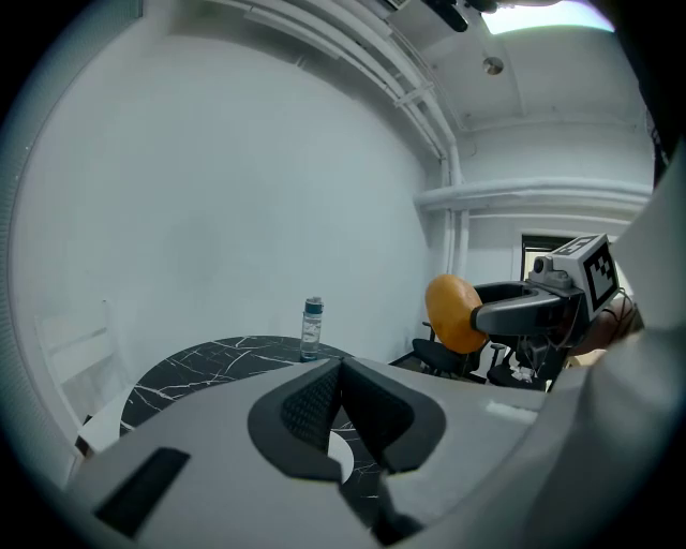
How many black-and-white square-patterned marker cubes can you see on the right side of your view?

There is one marker cube.

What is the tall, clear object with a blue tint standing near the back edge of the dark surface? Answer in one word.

Bottle.

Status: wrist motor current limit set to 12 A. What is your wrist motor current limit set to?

Your wrist motor current limit is set to 12 A.

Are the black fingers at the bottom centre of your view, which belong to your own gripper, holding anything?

No, the black fingers of your own gripper aren't holding anything.

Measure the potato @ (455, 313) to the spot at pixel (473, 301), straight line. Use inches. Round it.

1

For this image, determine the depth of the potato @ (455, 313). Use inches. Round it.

5

